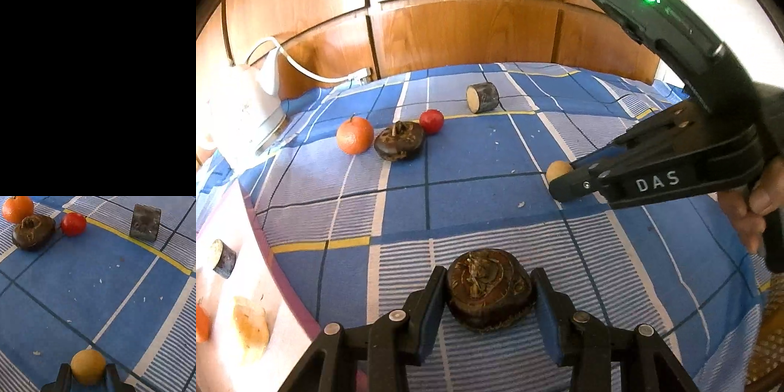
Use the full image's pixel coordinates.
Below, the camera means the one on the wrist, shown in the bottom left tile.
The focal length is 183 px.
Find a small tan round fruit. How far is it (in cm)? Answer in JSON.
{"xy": [88, 365], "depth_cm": 11.1}
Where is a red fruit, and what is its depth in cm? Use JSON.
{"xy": [73, 223], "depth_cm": 16.4}
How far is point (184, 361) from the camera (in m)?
0.123
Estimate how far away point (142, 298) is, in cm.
14.7
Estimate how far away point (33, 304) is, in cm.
15.2
